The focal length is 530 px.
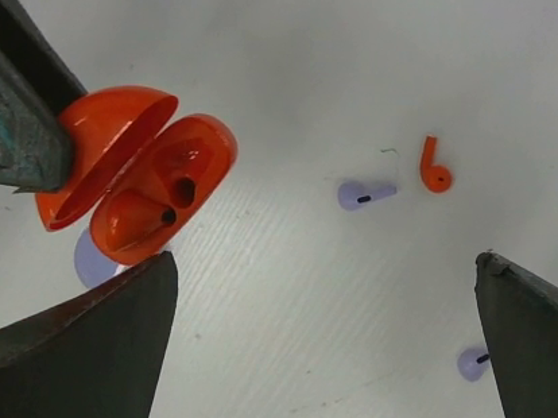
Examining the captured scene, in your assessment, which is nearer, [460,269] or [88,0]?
[460,269]

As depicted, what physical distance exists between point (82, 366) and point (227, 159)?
2.56 inches

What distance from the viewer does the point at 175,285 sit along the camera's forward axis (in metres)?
0.15

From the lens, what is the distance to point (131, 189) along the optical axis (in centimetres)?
14.6

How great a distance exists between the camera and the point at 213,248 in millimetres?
322

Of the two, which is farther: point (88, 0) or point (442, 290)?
point (88, 0)

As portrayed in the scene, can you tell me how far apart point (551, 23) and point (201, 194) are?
9.38 inches

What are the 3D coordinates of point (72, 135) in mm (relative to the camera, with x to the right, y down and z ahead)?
(-49, -17, 130)

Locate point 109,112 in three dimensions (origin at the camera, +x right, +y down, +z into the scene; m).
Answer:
(-0.039, -0.023, 0.127)

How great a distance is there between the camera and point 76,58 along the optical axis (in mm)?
344

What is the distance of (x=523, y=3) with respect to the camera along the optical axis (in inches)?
11.03

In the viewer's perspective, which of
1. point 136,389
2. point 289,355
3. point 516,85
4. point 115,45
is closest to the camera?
point 136,389

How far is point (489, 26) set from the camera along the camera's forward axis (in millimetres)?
284

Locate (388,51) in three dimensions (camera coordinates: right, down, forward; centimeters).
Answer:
(6.4, -9.1, 29.8)

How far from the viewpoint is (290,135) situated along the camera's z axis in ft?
1.02

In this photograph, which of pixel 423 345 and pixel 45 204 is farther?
pixel 423 345

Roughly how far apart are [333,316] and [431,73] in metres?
0.15

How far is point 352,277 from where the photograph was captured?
0.30m

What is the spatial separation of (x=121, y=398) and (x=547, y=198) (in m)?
0.25

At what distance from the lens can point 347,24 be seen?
0.995 ft

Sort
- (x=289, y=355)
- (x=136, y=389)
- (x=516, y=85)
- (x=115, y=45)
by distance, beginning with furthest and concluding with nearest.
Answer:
(x=115, y=45), (x=289, y=355), (x=516, y=85), (x=136, y=389)

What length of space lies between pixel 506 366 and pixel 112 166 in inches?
4.22

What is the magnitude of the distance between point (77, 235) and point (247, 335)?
0.410ft
